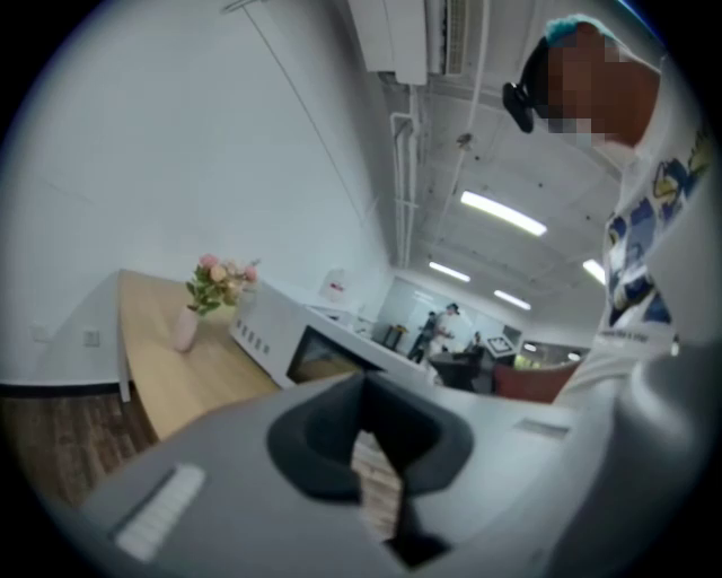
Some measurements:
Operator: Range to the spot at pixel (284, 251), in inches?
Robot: Close to 53.7 in.
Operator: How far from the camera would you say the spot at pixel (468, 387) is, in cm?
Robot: 30.9 cm or so.
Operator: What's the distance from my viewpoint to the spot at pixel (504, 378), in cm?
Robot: That's 26.1 cm.
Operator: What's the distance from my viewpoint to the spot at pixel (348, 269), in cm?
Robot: Somewhere near 272.2 cm.
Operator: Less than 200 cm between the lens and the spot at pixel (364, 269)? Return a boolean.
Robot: False
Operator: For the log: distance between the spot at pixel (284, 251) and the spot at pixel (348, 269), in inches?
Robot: It's about 56.1 in.
